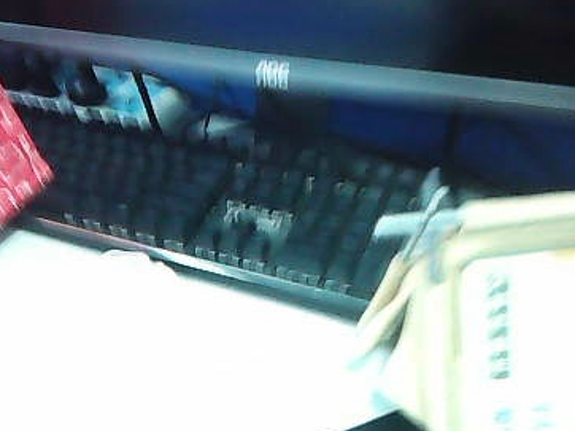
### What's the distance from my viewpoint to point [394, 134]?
645 mm

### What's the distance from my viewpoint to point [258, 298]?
528 mm

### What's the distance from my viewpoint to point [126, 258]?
541 mm

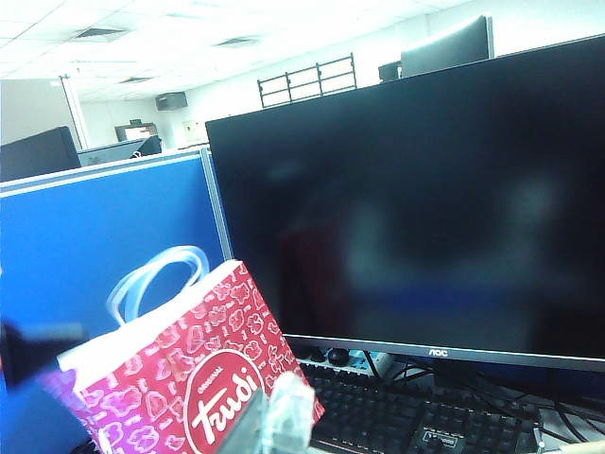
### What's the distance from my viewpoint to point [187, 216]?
922 mm

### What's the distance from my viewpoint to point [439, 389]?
647 mm

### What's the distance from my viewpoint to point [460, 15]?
5889 mm

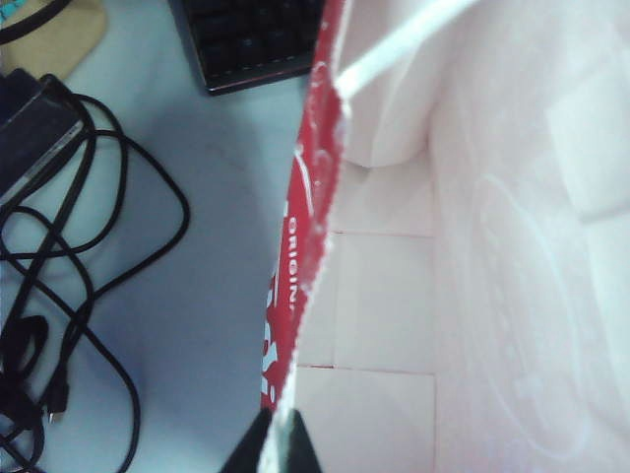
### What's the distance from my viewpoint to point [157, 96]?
346 mm

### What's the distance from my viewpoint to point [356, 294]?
316 mm

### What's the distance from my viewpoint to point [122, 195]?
329 mm

